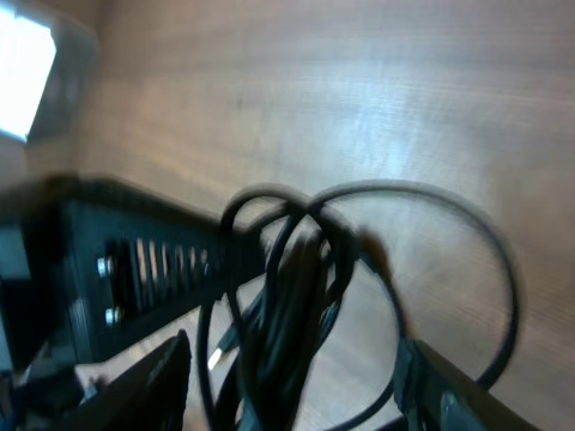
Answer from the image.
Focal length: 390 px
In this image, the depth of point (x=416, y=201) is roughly 268 mm.
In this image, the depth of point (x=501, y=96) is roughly 234 mm.
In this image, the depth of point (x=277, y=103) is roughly 382 mm.
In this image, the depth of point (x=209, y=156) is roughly 459 mm.
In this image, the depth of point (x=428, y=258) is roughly 258 mm.
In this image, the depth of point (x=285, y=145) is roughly 368 mm.
